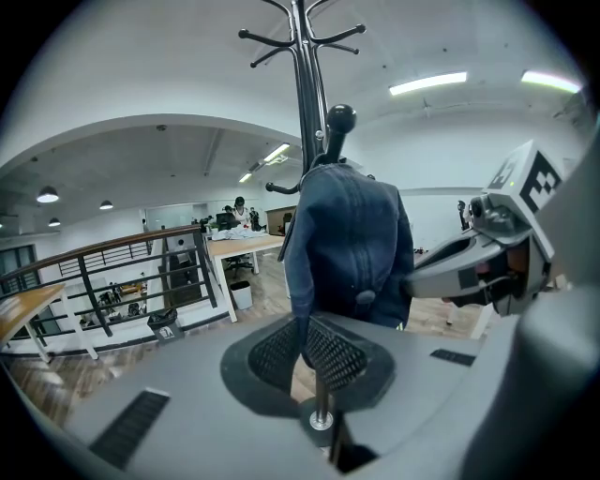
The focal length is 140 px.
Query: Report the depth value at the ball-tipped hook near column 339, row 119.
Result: Approximately 9 centimeters.
